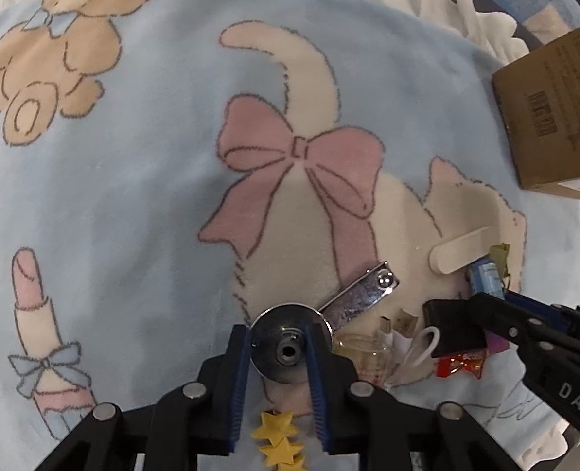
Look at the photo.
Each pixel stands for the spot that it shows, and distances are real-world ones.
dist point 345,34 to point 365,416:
195 mm.
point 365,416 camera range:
64 mm.
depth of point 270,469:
121 mm.
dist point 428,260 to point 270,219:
93 mm.
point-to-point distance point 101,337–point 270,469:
109 mm.
